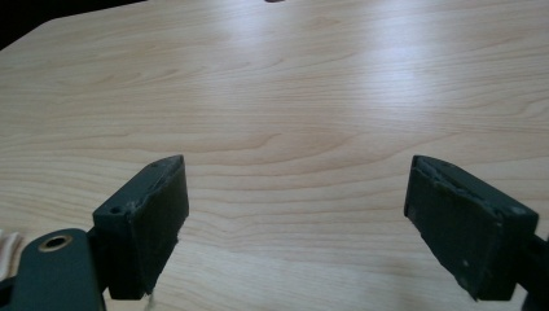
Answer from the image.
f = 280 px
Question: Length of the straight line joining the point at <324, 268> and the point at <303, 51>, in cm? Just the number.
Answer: 19.8

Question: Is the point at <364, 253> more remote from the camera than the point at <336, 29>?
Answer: Nope

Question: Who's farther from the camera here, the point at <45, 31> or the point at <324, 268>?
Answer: point at <45, 31>

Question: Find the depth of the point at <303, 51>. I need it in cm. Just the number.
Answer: 26.1

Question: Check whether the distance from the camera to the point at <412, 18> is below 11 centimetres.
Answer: Nope

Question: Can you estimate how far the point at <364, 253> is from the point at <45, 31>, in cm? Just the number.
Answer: 70.1

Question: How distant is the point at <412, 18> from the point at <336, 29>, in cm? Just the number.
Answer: 6.8

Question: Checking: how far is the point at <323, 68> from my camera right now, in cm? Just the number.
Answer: 23.6

